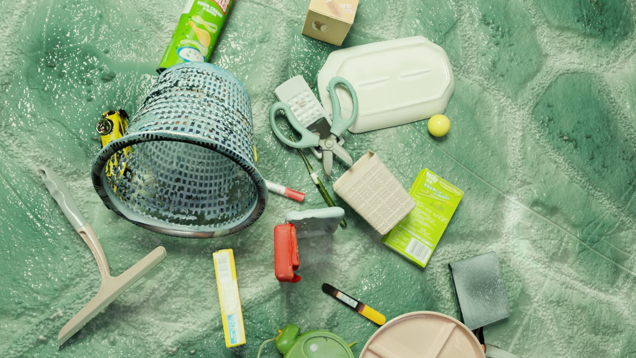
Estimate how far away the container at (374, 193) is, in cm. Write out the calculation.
Opposite edges: (350, 167), (400, 220)
Real span across the view ≈ 12.3 cm
Apparent span = √((400 - 350)² + (220 - 167)²) = 73 px
Focal length ≈ 460 px
Distance = focal length · real span / apparent span = 460 · 12.3 / 73 = 77.5 cm
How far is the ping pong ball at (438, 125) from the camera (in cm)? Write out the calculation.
Opposite edges: (427, 125), (450, 125)
Real span across the view ≈ 4.2 cm
Apparent span = 450 - 427 = 23 px
Distance = focal length · real span / apparent span = 460 · 4.2 / 23 = 84.0 cm
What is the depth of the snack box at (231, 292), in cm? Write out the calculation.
Opposite edges: (222, 249), (236, 346)
Real span across the view ≈ 15.1 cm
Apparent span = √((236 - 222)² + (346 - 249)²) = 98 px
Distance = focal length · real span / apparent span = 460 · 15.1 / 98 = 70.9 cm
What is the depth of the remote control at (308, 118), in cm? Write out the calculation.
Opposite edges: (275, 88), (321, 158)
Real span across the view ≈ 14.7 cm
Apparent span = √((321 - 275)² + (158 - 88)²) = 84 px
Distance = focal length · real span / apparent span = 460 · 14.7 / 84 = 80.5 cm
